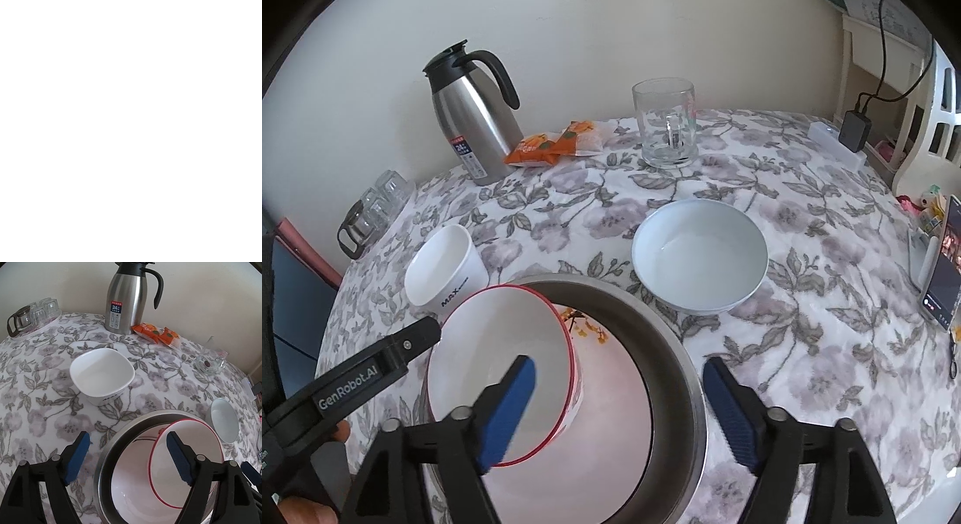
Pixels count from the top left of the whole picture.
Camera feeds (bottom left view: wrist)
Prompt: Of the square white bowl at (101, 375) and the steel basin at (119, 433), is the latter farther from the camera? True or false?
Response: false

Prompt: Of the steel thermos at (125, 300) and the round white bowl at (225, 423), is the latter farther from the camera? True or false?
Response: false

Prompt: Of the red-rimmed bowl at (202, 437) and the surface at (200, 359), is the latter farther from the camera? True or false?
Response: true

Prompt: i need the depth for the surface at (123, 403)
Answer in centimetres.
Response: 25.3 centimetres

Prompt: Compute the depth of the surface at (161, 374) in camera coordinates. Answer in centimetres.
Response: 31.4 centimetres

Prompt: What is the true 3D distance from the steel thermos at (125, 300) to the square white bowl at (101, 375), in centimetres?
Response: 23.8 centimetres

